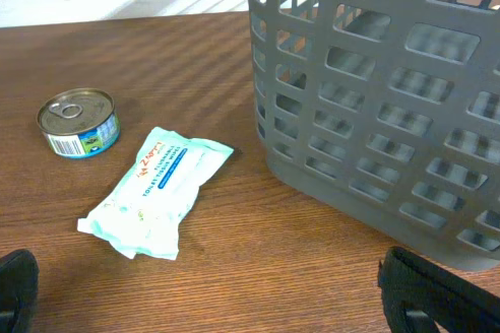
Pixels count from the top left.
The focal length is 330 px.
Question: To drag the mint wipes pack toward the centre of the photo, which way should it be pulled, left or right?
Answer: right

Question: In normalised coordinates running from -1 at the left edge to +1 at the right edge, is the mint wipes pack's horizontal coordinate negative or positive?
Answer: negative

